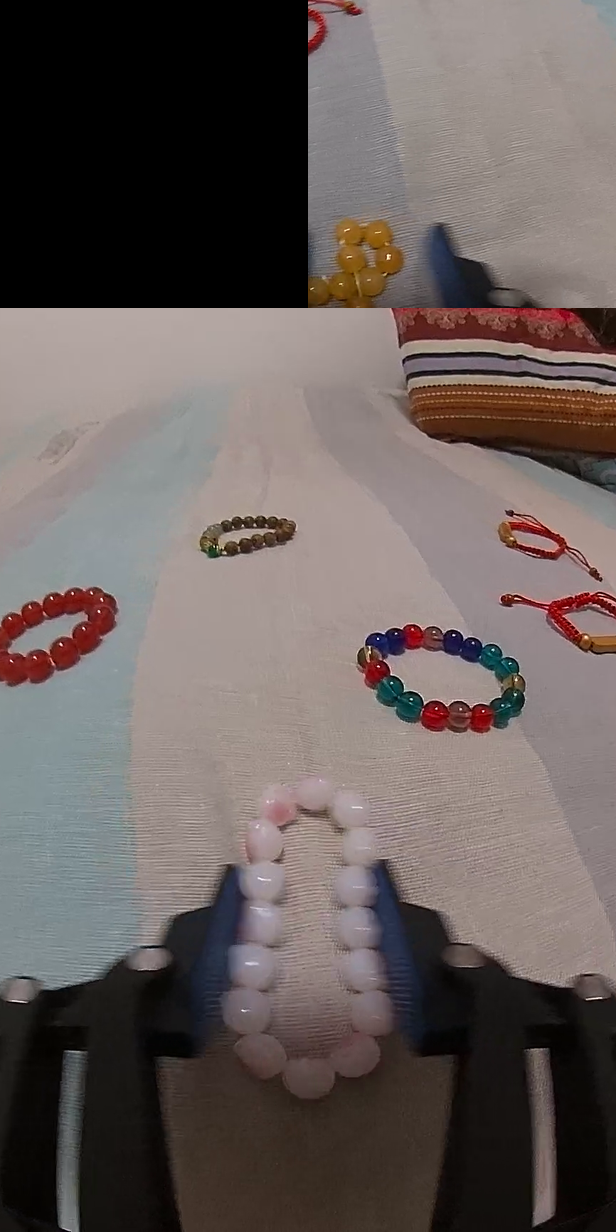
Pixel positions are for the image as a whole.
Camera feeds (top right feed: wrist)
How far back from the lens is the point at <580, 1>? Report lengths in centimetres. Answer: It's 20.5 centimetres away.
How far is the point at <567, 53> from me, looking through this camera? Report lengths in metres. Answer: The camera is 0.172 metres from the point at <567, 53>.
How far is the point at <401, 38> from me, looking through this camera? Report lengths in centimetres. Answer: 15.7 centimetres from the camera.
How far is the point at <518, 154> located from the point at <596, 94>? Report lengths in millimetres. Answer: 61 millimetres
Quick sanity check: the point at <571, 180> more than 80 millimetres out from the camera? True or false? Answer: true
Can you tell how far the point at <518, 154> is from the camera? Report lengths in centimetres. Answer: The camera is 13.5 centimetres from the point at <518, 154>.
